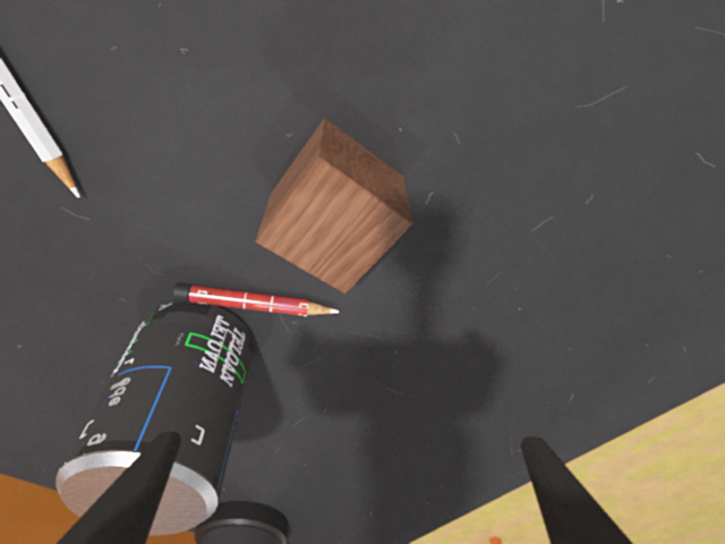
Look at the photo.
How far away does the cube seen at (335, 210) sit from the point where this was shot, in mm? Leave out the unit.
188

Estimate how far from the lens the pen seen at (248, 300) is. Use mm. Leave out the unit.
269

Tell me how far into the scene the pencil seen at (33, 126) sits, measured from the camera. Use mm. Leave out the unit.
205

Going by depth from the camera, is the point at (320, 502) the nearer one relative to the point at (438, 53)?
no

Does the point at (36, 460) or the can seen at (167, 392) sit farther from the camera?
point at (36, 460)

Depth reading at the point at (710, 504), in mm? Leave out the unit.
1721

